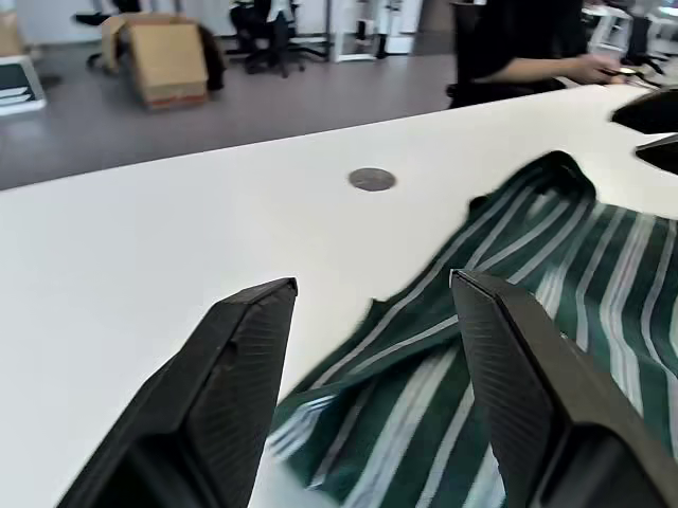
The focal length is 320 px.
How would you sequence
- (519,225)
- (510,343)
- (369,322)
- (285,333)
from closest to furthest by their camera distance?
(510,343) < (285,333) < (369,322) < (519,225)

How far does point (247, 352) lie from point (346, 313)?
17.0 cm

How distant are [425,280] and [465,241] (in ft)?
0.234

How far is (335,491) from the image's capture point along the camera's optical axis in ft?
0.495

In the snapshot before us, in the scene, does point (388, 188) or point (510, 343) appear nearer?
point (510, 343)

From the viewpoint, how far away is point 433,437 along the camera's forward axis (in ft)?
0.549

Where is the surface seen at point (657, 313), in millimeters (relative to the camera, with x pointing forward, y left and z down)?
(252, -244, 34)

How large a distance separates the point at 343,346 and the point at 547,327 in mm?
157

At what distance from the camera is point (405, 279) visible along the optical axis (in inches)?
10.73

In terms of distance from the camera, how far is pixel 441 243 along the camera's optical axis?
30.9cm

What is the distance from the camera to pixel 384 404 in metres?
0.178

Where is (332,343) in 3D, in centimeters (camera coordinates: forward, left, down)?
(21.2, 1.1, 4.8)

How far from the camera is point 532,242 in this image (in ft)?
1.003

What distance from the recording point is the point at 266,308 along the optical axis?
0.260ft

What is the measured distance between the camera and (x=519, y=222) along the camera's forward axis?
32.9 centimetres

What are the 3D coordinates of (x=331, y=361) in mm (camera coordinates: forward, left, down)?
(199, 11, 56)

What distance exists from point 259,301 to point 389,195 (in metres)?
0.323

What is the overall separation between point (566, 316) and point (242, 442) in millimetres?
254

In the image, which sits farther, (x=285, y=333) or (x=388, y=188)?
(x=388, y=188)

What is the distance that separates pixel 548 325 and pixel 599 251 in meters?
0.310

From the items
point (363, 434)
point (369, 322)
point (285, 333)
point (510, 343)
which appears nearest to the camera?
point (510, 343)

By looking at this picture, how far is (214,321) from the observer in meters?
0.070
